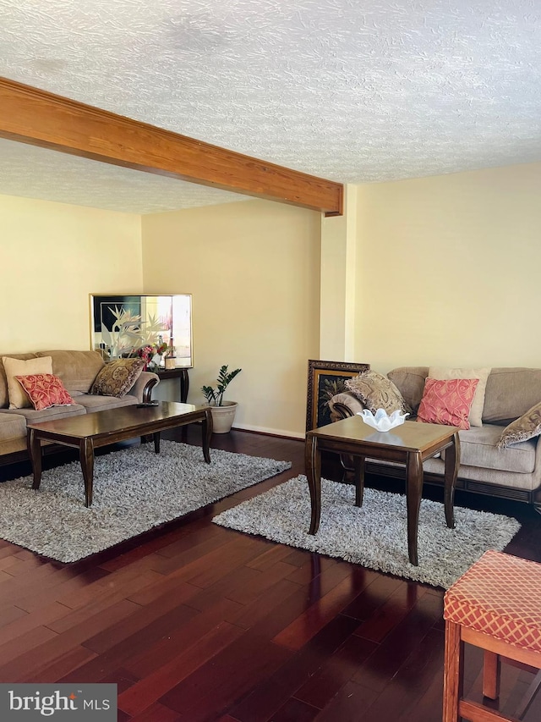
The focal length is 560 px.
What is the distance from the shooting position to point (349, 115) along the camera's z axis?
318cm

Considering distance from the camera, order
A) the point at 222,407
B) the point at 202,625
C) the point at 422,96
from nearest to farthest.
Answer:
1. the point at 202,625
2. the point at 422,96
3. the point at 222,407

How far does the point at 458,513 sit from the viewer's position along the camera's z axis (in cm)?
361

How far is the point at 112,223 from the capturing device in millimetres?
6562

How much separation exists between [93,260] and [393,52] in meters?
4.75

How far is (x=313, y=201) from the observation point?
15.7ft

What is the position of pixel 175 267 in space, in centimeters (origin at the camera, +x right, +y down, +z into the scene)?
(-112, -110, 663)

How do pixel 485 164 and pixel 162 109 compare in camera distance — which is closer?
pixel 162 109

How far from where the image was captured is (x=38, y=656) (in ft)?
7.26

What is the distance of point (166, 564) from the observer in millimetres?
3023

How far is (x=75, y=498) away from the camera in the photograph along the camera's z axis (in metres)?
3.90

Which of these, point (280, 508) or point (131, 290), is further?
point (131, 290)

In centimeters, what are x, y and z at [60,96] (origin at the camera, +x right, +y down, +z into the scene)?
(-107, -135, 286)

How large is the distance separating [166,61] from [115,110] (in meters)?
0.77

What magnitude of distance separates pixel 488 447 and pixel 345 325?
1.87 meters

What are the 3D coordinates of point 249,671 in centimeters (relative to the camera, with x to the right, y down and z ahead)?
(-8, 118, 213)

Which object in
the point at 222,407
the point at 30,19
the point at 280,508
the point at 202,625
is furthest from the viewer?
the point at 222,407

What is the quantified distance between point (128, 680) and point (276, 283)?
4280 millimetres

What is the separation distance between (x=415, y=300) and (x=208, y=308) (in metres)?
2.47

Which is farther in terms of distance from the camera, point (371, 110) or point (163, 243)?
point (163, 243)

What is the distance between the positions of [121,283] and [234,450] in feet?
8.83

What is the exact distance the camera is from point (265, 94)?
284 cm

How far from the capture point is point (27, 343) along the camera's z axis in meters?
5.79
